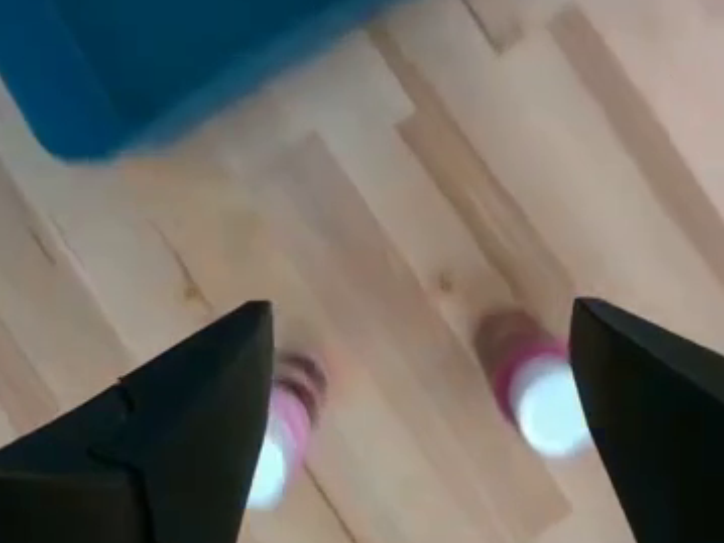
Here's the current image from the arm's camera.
How far forward, along the gripper's axis, is the dark red bottle located at <543, 398> from the tips of the jaws? In centimetres, please.
Answer: About 7.8 cm.
gripper to the dark red bottle located at <543, 398>: go left or go right?
Answer: Right.
